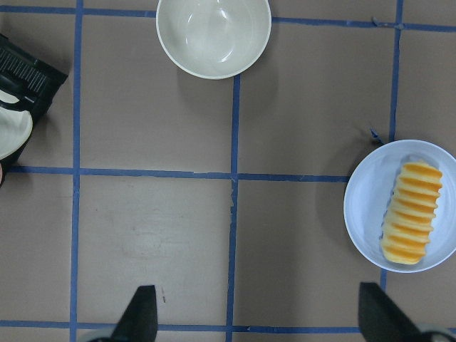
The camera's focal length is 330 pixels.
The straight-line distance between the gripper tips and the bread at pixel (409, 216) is 39.7 centimeters.
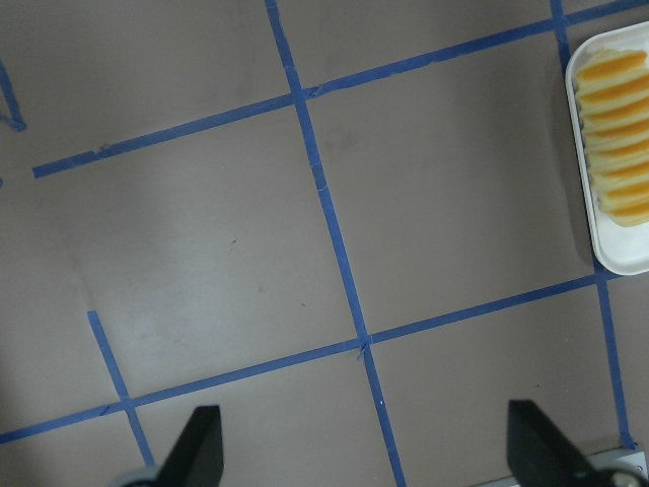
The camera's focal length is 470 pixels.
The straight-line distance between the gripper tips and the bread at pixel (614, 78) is 37.1 centimeters.
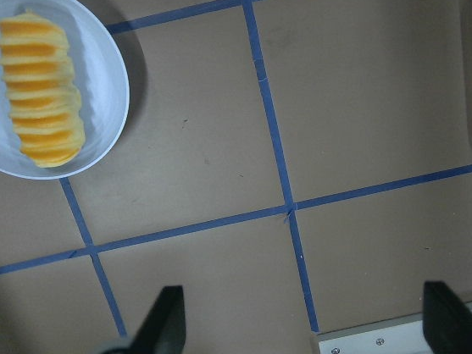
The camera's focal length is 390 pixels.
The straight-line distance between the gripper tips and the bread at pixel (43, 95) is 33.6 centimeters.
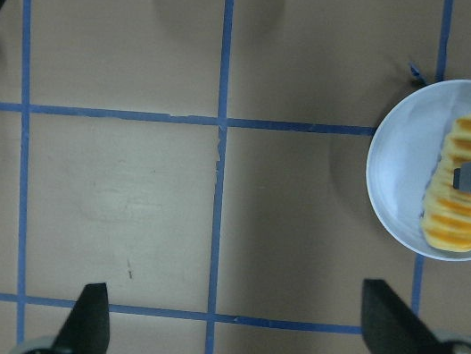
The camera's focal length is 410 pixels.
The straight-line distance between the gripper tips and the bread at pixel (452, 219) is 37.7 centimeters.
